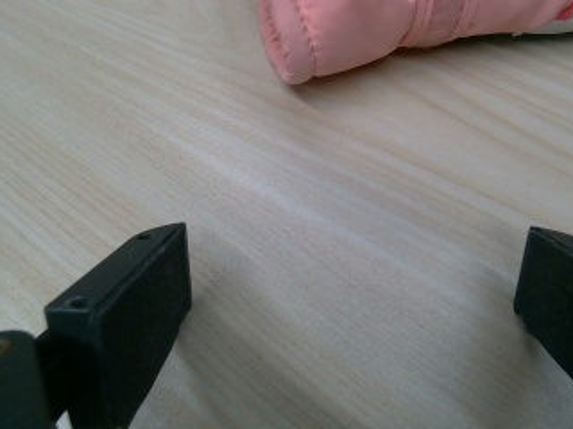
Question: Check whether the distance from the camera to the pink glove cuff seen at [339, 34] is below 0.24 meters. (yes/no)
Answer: yes

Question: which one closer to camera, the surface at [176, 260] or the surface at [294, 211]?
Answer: the surface at [176, 260]

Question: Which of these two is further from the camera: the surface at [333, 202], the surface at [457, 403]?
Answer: the surface at [333, 202]

